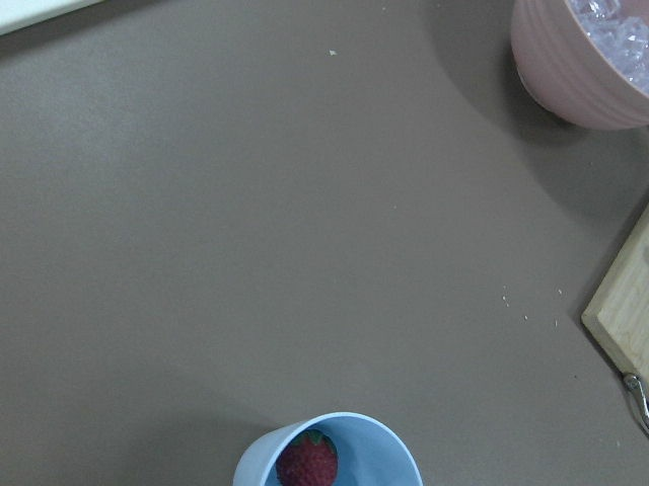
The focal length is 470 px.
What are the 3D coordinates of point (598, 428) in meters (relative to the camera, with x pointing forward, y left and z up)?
(0.368, -0.214, -0.144)

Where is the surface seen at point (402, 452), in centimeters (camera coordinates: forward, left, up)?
(22.1, -3.6, -9.7)

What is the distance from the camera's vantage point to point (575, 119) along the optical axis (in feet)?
1.35

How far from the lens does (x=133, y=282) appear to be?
0.27 metres

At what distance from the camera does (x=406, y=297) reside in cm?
33.5

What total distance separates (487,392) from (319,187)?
0.19 metres

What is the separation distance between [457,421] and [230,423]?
155 millimetres

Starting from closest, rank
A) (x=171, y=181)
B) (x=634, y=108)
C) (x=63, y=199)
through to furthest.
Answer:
(x=63, y=199) < (x=171, y=181) < (x=634, y=108)

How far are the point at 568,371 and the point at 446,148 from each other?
0.672 ft

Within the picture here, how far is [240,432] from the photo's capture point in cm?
26.3

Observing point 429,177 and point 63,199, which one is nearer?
point 63,199

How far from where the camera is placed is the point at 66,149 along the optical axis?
0.896ft

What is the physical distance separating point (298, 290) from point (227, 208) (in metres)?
0.07

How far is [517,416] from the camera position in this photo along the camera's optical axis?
34.1 cm

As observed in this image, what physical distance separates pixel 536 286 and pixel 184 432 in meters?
0.29

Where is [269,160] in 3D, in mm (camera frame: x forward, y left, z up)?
(325, 38, 59)

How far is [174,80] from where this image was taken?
316 mm

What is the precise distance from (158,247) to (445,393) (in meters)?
0.21

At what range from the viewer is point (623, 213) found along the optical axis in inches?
18.48

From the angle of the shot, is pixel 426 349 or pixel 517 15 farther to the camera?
pixel 517 15

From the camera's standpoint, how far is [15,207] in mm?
253

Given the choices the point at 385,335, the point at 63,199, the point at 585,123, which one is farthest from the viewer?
the point at 585,123

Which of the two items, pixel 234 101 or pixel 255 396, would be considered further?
pixel 234 101
